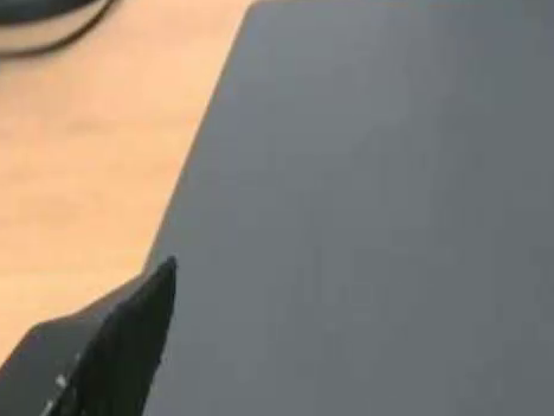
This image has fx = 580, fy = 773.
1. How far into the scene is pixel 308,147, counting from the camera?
Roughly 34.4 centimetres
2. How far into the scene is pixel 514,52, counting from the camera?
Roughly 39.2 centimetres
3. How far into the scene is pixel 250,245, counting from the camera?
Roughly 28.9 centimetres
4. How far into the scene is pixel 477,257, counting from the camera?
Roughly 25.4 centimetres
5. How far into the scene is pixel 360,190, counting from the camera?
Roughly 30.6 centimetres
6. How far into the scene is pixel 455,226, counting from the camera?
Roughly 27.3 centimetres
